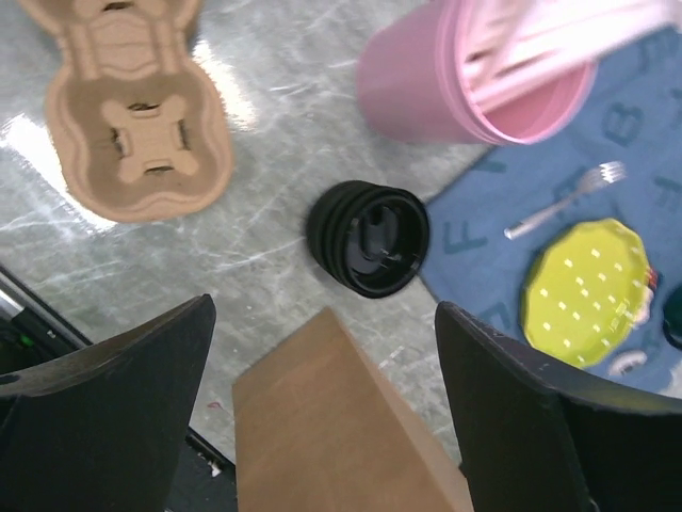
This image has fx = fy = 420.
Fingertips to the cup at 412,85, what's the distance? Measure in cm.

About 20.1 cm

